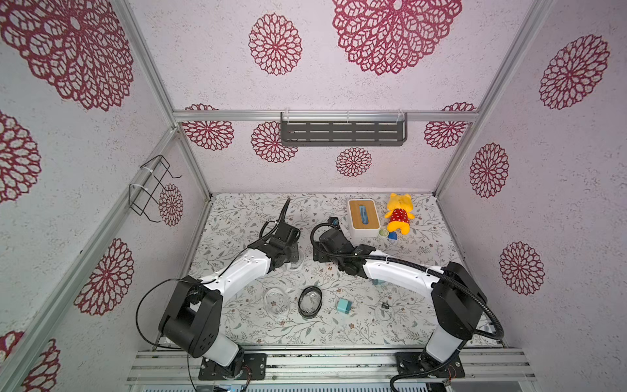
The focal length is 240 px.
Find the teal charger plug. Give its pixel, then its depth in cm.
(344, 305), 86.1 cm
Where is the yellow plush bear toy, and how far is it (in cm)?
(399, 215), 106.3 cm
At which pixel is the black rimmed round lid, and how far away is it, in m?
(310, 299), 0.893 m
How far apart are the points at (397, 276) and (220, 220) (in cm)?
85.9
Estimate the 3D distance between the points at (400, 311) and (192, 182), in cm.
106.6
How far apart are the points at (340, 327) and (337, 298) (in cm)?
10.3
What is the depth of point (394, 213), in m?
1.080
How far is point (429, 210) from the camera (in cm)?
117.4
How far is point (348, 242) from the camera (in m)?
0.685
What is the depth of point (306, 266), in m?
0.982
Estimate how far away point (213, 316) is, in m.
0.445
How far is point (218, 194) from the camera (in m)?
1.244
